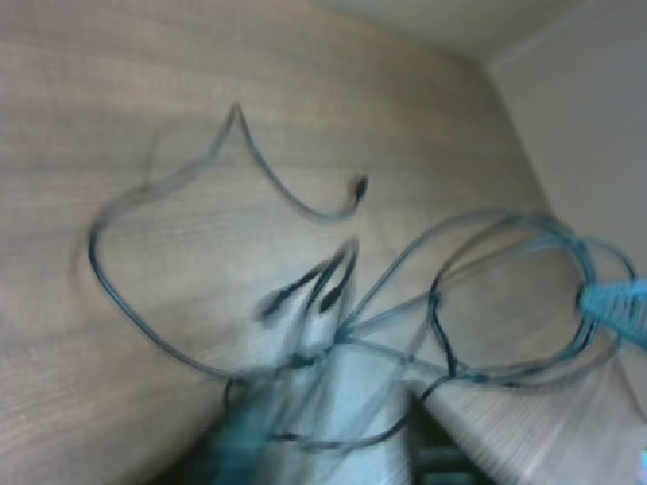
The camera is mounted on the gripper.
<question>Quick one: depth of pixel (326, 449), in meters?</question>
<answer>0.326 m</answer>
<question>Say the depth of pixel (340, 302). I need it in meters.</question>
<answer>0.391 m</answer>
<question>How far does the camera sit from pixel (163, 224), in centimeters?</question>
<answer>30.8 cm</answer>
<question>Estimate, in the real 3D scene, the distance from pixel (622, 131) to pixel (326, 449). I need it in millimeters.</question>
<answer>807 mm</answer>
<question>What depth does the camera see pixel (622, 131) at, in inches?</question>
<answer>31.1 in</answer>
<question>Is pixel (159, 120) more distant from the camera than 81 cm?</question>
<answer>no</answer>
